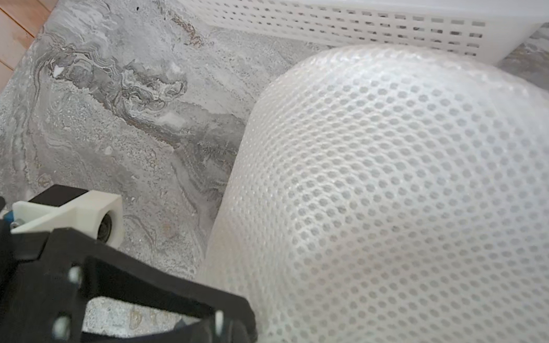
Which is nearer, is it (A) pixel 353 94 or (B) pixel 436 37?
(A) pixel 353 94

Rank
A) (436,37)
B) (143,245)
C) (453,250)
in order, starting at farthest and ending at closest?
(143,245) > (436,37) > (453,250)

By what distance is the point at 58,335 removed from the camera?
0.093m

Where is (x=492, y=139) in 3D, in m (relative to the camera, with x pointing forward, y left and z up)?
(0.133, -0.073, 0.011)

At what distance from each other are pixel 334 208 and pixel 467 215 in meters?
0.044

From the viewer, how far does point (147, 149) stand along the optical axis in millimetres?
355

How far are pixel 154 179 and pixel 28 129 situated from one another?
23.4 centimetres

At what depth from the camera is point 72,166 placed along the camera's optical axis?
14.89 inches

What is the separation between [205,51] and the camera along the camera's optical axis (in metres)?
0.380

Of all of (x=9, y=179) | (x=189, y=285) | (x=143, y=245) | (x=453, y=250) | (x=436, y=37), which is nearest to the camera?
(x=189, y=285)

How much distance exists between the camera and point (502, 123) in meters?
0.132

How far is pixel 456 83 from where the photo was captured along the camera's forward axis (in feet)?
0.447

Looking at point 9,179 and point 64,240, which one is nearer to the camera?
point 64,240

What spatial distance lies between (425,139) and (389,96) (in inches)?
0.78

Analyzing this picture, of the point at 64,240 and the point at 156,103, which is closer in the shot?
the point at 64,240

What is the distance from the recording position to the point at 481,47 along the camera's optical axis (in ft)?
0.802

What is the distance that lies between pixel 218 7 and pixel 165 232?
0.666 ft

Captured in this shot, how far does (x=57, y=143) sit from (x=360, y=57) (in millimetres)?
394

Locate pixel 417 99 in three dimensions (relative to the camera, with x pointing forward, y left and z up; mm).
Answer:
(138, -51, 26)

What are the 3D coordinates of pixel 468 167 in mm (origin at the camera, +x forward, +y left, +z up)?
(133, -66, 2)

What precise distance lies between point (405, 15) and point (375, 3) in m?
0.032

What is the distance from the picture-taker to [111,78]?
41.3 centimetres

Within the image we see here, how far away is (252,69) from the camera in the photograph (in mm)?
353
